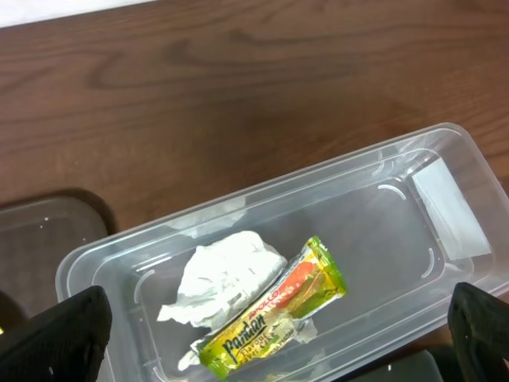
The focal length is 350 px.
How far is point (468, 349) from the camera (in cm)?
8.2
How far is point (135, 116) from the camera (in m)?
0.36
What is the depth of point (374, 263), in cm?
34.1
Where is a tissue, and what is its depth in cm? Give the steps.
Location: (225, 277)
Edges: (177, 321), (261, 237)
Span in pixels = √((261 − 177)² + (321 − 237)²) = 119 px
Physical span ≈ 9.8 cm
Distance from the camera = focal length × physical span ÷ span in pixels = 350 × 9.8 ÷ 119 = 28.8 cm
